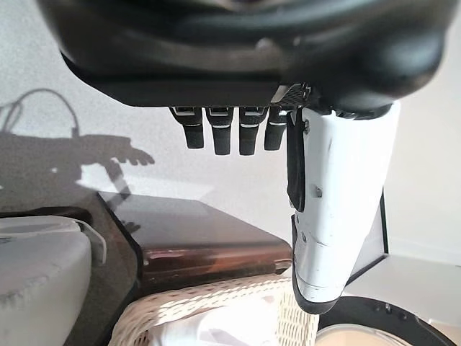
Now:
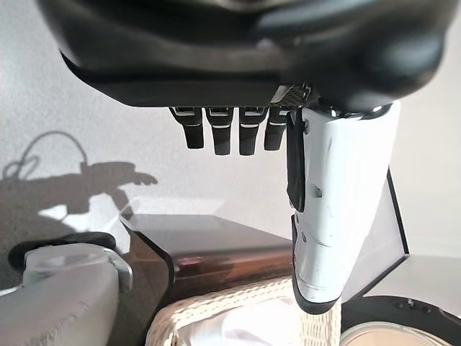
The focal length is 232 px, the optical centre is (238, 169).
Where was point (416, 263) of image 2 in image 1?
[395, 263]
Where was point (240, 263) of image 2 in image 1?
[222, 259]
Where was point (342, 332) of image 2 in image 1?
[316, 334]
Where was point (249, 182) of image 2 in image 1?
[240, 169]
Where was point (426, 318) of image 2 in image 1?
[401, 325]
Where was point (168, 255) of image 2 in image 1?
[138, 246]
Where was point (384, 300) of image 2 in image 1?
[360, 302]
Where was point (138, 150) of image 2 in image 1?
[124, 124]
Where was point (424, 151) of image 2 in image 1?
[418, 156]
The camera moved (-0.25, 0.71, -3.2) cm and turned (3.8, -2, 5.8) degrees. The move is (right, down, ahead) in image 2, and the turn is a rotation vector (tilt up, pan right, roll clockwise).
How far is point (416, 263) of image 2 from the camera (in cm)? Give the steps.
Match in image 1: (395, 263)
Lens distortion: small
Corrected for the turn = (395, 263) rotated by (-3.8, 2, -5.8) degrees = (422, 266)
Disparity in x = 422 − 416 = 6 px, too small to triangulate
Depth by eye ≈ 131.5 cm
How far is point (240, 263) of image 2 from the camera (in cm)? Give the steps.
Match in image 1: (222, 259)
Lens distortion: small
Corrected for the turn = (222, 259) rotated by (-3.8, 2, -5.8) degrees = (240, 278)
Disparity in y = 278 − 263 = 15 px
Pixels from centre = 278 − 169 = 109 px
Depth = (focal length × move down − pixels from centre × move ahead) ÷ disparity = (232 × 0.71 − 109 × (-3.2)) ÷ 15 = (164.72 − (-348.8)) ÷ 15 = 513.52 ÷ 15 = 34.2 cm
